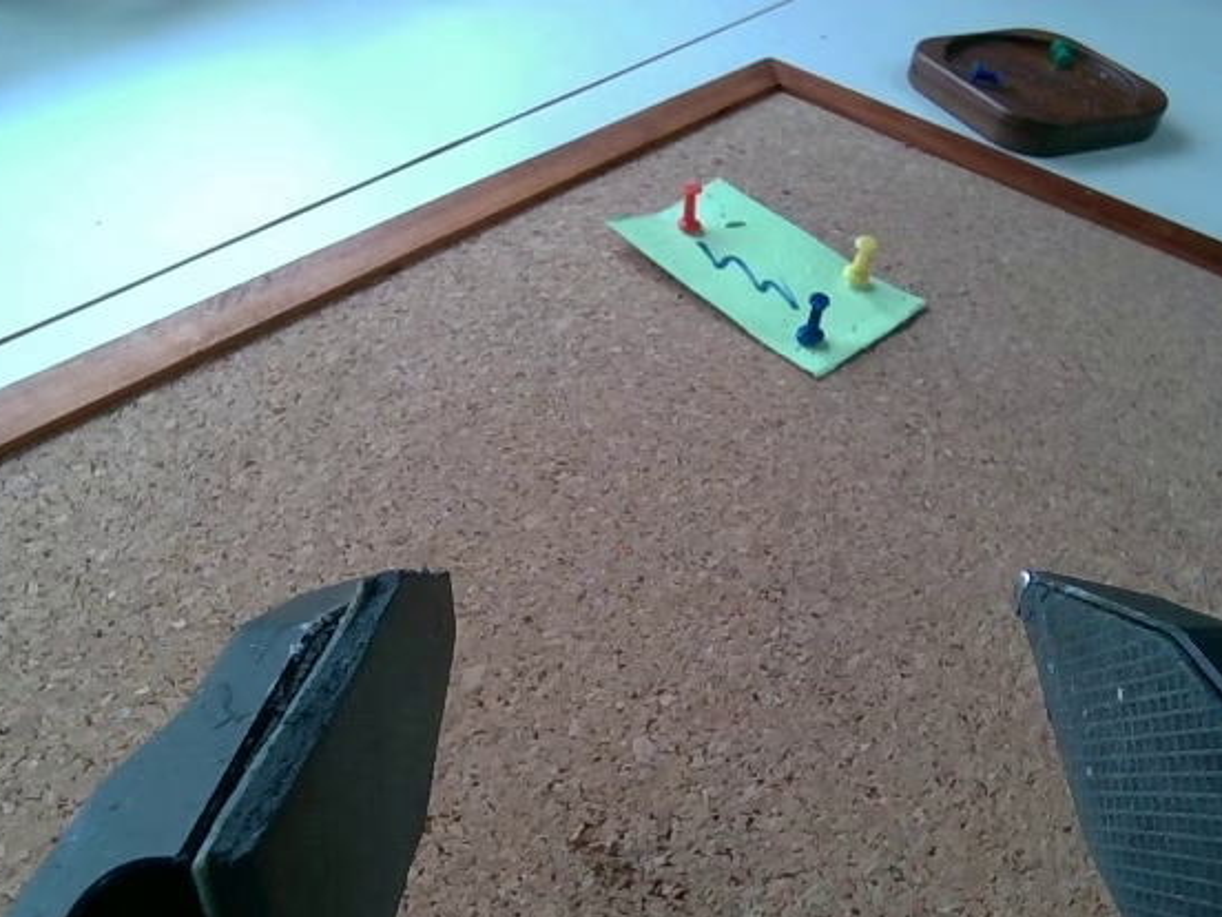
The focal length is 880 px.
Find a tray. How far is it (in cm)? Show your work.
Location: (1037, 89)
Endpoints: (920, 40), (1142, 141)
Span in the image = √((1142 - 920)² + (141 - 40)²) = 244 px
Real span ≈ 10.3 cm
Depth = focal length · real span / span in the image = 880 · 10.3 / 244 = 37.1 cm
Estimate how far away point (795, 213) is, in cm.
27.9
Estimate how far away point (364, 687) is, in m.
0.074
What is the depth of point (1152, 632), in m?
0.079
